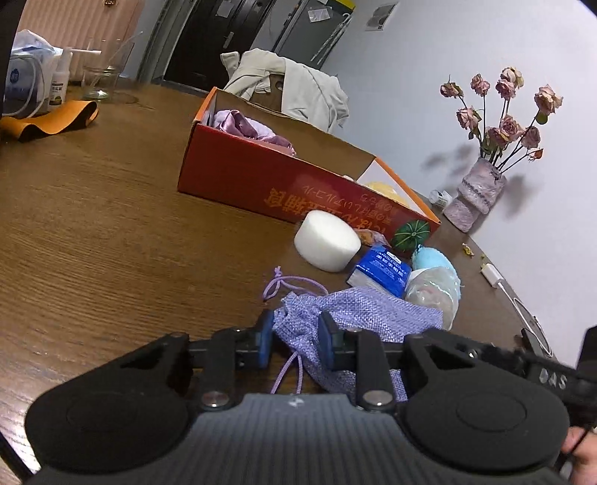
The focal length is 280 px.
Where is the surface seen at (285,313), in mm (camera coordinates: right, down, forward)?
(-7, 39, 167)

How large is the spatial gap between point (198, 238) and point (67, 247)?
4.16 inches

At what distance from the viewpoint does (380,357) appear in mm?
83

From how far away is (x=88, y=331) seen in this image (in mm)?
113

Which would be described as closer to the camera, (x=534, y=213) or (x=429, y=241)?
(x=429, y=241)

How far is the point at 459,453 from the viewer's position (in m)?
0.036

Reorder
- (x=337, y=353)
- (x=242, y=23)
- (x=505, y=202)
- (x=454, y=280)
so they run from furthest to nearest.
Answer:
(x=242, y=23)
(x=505, y=202)
(x=454, y=280)
(x=337, y=353)

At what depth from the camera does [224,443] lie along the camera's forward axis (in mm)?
45

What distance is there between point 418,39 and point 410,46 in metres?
0.078

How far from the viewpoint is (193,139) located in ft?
0.709

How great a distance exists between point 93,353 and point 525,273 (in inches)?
37.12

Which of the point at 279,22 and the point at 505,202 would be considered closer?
the point at 505,202

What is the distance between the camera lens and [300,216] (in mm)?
296

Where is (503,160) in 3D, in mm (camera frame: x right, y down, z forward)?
(689, -300, 710)

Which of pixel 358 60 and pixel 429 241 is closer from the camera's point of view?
pixel 429 241

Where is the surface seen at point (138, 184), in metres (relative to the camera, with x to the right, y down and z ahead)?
(-0.149, -0.061, 0.225)

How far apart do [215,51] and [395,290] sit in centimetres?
478.4

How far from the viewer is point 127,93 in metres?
0.402

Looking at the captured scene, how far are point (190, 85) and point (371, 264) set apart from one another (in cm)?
479.4

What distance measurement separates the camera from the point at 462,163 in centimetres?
92.3

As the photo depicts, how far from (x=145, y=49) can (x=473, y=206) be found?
361.5 cm

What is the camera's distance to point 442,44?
1052 millimetres

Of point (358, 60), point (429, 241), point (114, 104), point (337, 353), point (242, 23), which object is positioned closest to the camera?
point (337, 353)
